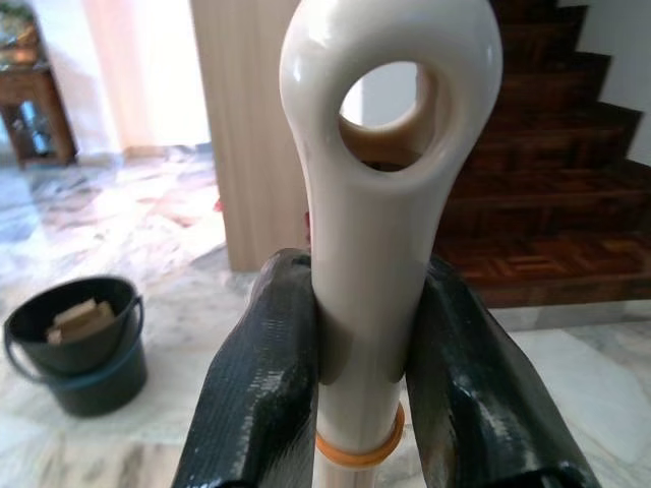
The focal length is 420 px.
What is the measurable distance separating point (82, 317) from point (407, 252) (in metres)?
1.145

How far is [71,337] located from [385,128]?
3.776ft

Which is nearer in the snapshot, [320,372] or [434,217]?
[434,217]

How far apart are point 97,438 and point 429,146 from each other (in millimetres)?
1087

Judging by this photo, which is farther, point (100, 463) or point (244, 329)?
point (100, 463)

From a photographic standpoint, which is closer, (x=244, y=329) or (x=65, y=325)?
(x=244, y=329)

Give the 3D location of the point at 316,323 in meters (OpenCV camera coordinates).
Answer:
(-0.002, 0.015, 0.075)

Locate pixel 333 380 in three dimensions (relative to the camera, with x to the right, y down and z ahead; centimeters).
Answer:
(0.1, 2.8, 8.5)

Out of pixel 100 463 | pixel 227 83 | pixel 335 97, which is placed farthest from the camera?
pixel 227 83

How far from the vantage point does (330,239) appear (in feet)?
0.215

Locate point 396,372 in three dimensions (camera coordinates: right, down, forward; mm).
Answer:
(13, 27, 85)

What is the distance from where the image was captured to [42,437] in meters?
0.914

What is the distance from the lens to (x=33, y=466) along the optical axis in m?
0.860

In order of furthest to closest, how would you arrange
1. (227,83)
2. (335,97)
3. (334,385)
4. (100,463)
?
1. (227,83)
2. (100,463)
3. (334,385)
4. (335,97)

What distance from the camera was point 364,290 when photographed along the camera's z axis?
68 mm

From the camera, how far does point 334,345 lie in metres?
0.078

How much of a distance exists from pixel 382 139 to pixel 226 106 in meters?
1.293

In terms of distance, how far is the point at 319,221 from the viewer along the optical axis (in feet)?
0.213

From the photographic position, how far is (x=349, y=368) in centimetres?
8.0

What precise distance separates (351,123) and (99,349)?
0.984 m

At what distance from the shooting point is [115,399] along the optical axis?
954 millimetres

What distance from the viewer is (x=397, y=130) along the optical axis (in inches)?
2.71

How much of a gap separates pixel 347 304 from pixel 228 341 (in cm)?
2.0
